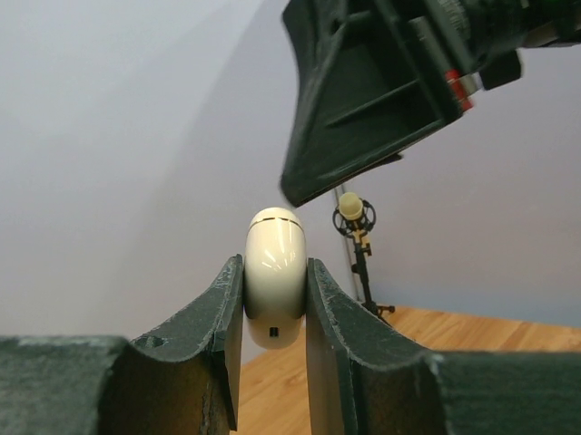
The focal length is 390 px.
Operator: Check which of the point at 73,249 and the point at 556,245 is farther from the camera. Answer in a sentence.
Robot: Of the point at 73,249 and the point at 556,245, the camera is farther from the point at 556,245.
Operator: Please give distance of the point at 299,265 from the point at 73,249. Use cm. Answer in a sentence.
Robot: The point at 299,265 and the point at 73,249 are 62.6 cm apart.
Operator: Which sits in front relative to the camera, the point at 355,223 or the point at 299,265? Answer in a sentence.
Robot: Between the point at 355,223 and the point at 299,265, the one more in the foreground is the point at 299,265.
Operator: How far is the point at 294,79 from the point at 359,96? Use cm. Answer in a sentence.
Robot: Going straight from the point at 294,79 to the point at 359,96 covers 88.1 cm.
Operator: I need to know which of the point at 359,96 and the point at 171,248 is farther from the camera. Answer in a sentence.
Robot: In this photo, of the point at 359,96 and the point at 171,248, the more distant one is the point at 171,248.
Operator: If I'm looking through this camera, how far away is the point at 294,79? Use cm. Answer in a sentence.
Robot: The z-distance from the camera to the point at 294,79 is 100.9 cm.
